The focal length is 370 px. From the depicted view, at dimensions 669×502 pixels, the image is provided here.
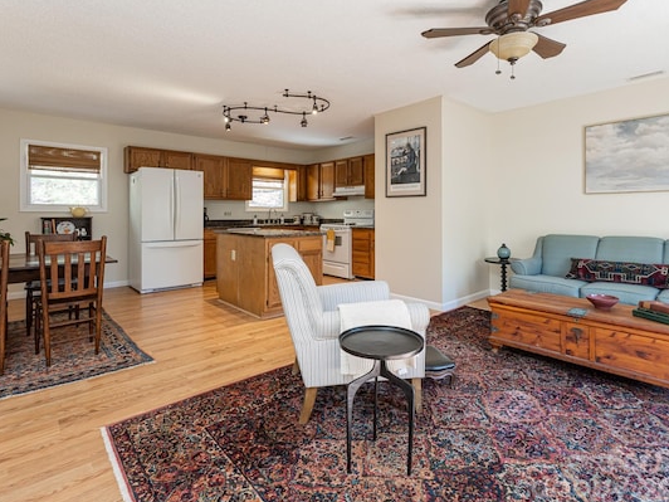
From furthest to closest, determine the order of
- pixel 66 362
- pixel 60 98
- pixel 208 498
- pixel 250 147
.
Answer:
1. pixel 250 147
2. pixel 60 98
3. pixel 66 362
4. pixel 208 498

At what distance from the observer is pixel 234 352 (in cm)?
310

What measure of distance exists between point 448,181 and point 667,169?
83.5 inches

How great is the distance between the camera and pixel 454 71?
141 inches

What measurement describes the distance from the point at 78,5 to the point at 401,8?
6.98 ft

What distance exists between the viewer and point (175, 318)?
4105mm

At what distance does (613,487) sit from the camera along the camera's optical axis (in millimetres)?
1555

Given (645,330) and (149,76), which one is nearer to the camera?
(645,330)

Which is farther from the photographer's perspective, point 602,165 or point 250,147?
point 250,147

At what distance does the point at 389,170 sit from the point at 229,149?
3.48 meters

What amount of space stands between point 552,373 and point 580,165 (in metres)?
2.83

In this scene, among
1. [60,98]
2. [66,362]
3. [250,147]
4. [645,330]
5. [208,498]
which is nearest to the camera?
[208,498]

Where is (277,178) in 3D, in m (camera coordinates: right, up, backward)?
(-1.21, 1.54, -7.93)

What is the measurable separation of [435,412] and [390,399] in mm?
274

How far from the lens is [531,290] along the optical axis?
3.85 metres

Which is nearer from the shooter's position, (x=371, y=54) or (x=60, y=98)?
(x=371, y=54)

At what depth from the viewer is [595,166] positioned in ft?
13.9

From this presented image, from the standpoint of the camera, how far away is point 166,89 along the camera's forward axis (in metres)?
4.09

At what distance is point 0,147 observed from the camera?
4956 millimetres

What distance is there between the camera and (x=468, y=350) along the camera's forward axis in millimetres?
3157

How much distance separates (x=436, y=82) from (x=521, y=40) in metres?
1.57

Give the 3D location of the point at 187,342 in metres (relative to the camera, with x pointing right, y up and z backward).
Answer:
(-1.31, -0.82, -3.34)

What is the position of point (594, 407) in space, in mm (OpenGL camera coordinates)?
(1551, -933, -2223)
